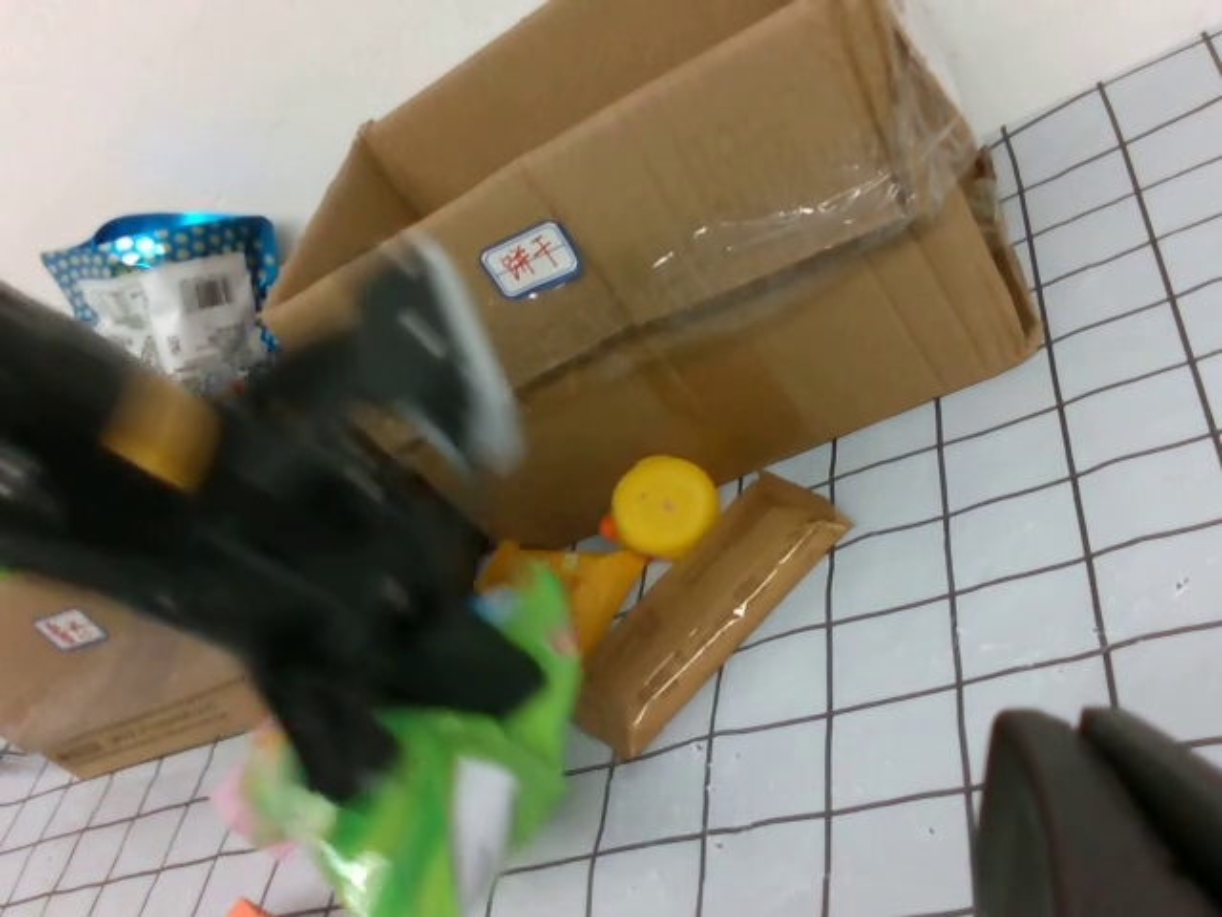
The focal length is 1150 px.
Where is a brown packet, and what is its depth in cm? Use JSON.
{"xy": [778, 530], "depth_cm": 48.1}
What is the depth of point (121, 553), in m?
0.272
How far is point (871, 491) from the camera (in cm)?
48.5
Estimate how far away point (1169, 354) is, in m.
0.442
